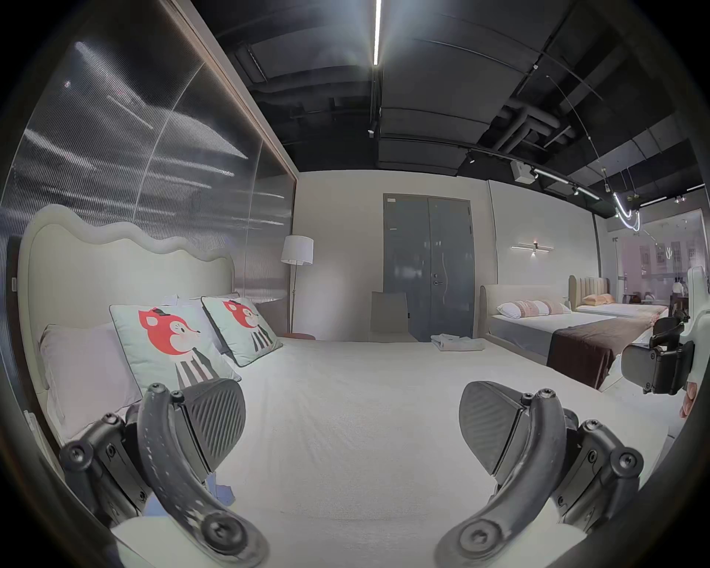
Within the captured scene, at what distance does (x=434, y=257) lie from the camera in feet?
9.742

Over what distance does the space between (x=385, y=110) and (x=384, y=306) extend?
213.4cm

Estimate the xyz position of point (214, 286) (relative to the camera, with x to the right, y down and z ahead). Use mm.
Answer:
(-981, 19, 1257)

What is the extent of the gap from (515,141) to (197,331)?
455.1 cm

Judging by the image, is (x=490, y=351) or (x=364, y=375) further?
(x=490, y=351)

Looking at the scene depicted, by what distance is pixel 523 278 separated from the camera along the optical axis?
9.350 feet

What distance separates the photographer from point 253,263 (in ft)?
6.511

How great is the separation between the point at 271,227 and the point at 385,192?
1.756 metres

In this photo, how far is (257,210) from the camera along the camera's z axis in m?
2.021

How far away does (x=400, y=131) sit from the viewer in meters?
2.103

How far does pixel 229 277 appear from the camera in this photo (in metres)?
1.445

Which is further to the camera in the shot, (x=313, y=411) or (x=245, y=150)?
(x=245, y=150)

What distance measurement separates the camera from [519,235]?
112.81 inches

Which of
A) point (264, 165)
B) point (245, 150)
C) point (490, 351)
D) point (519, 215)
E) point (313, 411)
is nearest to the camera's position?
point (313, 411)

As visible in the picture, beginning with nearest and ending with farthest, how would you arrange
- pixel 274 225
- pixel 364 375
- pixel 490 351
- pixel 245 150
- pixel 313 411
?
pixel 313 411, pixel 364 375, pixel 490 351, pixel 245 150, pixel 274 225

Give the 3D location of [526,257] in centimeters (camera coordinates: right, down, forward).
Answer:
(297.1, -45.3, 284.7)

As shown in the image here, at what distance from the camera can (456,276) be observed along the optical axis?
9.667 ft

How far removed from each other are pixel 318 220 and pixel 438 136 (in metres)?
2.079

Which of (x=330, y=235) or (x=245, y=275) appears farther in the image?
(x=330, y=235)

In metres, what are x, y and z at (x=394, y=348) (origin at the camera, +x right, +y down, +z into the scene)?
(0.246, 0.407, 1.264)

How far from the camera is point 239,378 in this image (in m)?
0.705

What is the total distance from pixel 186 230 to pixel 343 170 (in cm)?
266.9

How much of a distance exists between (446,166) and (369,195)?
1.335 metres
